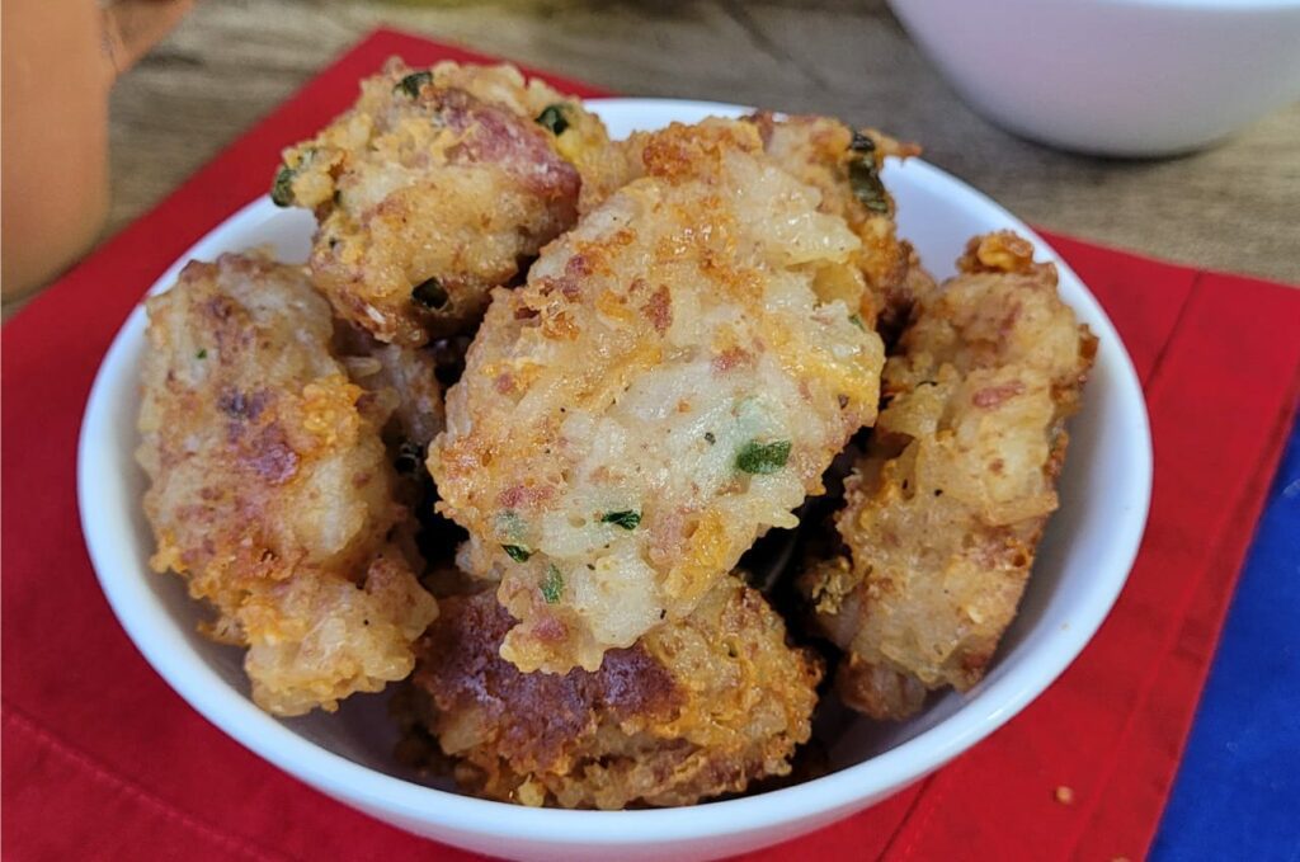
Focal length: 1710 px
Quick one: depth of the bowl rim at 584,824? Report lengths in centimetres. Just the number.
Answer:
21.9
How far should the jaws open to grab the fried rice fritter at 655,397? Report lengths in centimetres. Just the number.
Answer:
5.0
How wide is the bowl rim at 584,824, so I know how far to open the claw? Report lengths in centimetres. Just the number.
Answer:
12.9
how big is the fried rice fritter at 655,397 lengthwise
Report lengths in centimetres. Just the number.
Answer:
7.4
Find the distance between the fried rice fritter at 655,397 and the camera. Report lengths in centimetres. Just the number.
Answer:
22.4
